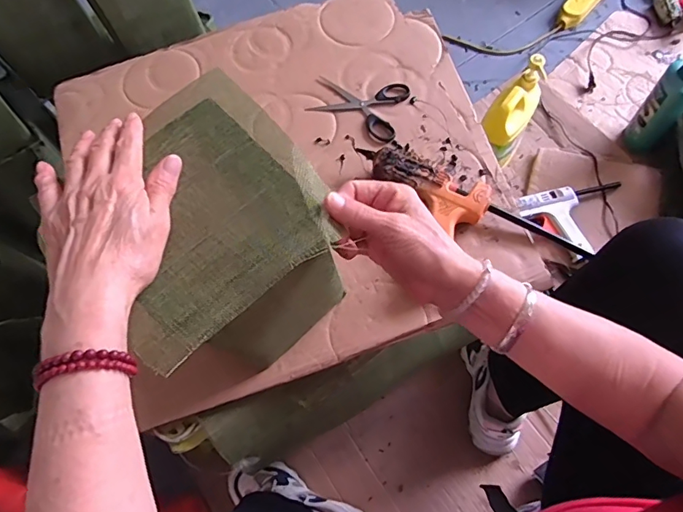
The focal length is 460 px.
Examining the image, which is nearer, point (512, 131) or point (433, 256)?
point (433, 256)

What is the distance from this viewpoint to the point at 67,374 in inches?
10.88

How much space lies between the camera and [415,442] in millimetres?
807

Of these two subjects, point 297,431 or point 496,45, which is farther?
point 496,45

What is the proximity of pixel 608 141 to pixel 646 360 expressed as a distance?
0.796 m

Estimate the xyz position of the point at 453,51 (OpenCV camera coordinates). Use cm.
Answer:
(29.0, -52.2, 116.9)

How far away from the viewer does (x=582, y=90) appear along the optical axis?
42.22 inches

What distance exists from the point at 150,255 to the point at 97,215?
0.137ft

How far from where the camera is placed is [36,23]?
0.761 m

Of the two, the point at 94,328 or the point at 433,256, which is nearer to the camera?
the point at 94,328

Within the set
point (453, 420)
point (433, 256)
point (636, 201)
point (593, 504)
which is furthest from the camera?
point (636, 201)

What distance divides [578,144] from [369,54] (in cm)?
56.5

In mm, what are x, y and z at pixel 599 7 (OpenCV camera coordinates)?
(680, -652, 1174)

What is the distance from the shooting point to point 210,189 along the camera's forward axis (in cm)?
36.3

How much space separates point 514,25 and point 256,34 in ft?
2.496

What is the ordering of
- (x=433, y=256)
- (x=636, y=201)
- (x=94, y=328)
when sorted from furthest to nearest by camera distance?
(x=636, y=201) → (x=433, y=256) → (x=94, y=328)

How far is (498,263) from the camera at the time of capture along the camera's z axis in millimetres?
571

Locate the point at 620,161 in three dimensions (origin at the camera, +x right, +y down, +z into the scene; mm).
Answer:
(605, -205, 959)

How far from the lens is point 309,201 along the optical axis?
35.0 cm

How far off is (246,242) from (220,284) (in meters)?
0.036

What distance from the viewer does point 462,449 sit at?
0.796m

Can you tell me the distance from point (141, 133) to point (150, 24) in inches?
20.17

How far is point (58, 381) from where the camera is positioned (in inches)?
10.93
